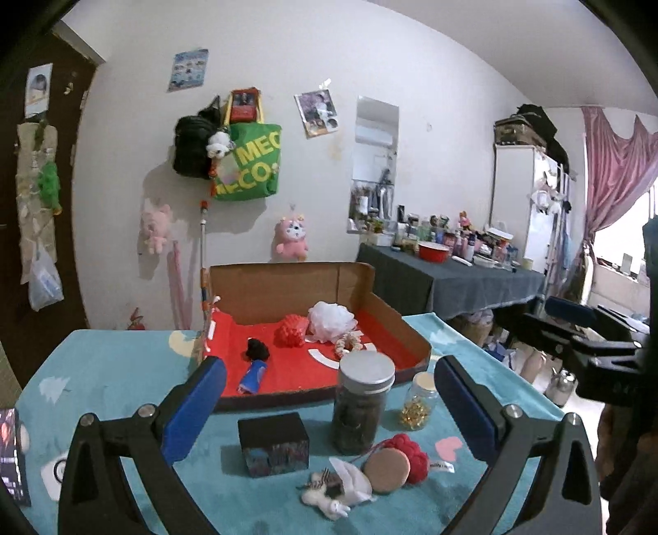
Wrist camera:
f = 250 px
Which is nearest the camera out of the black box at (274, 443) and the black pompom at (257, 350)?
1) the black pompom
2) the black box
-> 2) the black box
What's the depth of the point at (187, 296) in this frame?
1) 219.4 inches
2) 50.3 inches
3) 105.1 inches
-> 2) 50.3 inches
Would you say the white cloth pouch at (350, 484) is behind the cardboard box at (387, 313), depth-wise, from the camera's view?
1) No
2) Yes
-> 1) No
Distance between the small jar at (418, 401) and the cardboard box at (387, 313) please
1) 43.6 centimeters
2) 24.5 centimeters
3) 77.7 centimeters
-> 2) 24.5 centimeters
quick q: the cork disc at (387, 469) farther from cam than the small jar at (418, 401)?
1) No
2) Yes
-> 1) No
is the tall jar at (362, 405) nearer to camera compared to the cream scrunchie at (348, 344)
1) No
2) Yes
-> 2) Yes
